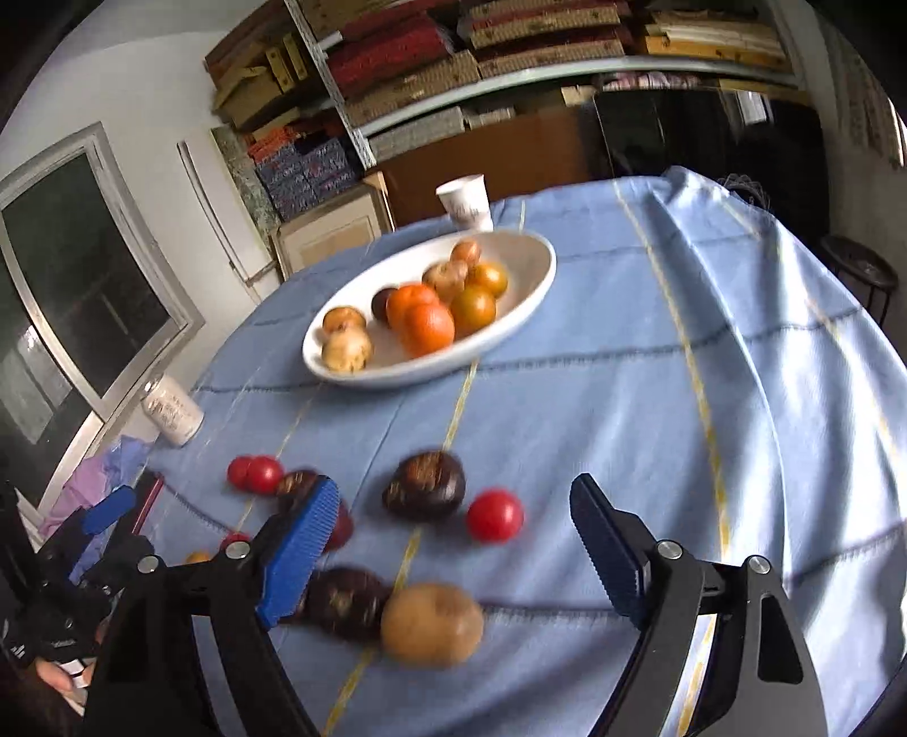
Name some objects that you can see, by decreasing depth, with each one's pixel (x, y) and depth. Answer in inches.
1. wooden picture frame: [357, 216]; 50.2 in
2. white paper cup: [465, 199]; 17.2 in
3. brown round potato: [468, 250]; 13.3 in
4. white can: [177, 416]; 13.3 in
5. dark brown chestnut: [378, 304]; 12.7 in
6. brown round potato: [336, 318]; 12.6 in
7. white oval plate: [529, 260]; 12.6 in
8. brown round potato: [447, 279]; 12.5 in
9. brown round potato: [348, 349]; 10.9 in
10. red cherry tomato: [237, 471]; 9.2 in
11. red cherry tomato: [264, 473]; 8.8 in
12. dark brown chestnut: [295, 486]; 8.0 in
13. dark brown chestnut: [429, 486]; 6.8 in
14. red cherry tomato: [496, 515]; 5.9 in
15. dark brown chestnut: [347, 603]; 5.4 in
16. brown round potato: [437, 625]; 4.5 in

